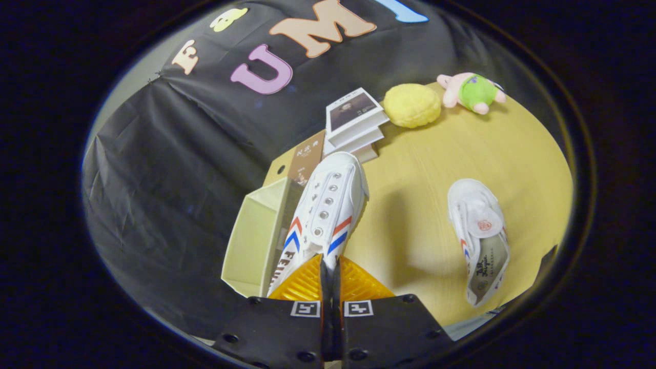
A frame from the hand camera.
**Question:** In this photo, does the pale storage box at (254,236) lie less than 8 inches from the point the shot was taken from?
**Answer:** No.

**Question:** From the camera, how far is the yellow table at (421,205) in inches? Digits only.
**Answer:** 11.6

**Question:** Is point (250,175) farther from the camera than the yellow plush ball at (412,105), or is it the other way around?
**Answer:** point (250,175)

**Question:** Is the white shoe at (328,205) less than 4.2 inches out from the lens?
**Answer:** No.

**Question:** What is the distance between the camera and point (346,191) in inches? Digits only.
**Answer:** 6.1

**Question:** Point (229,205) — depth in inches? Digits only.
**Answer:** 32.8

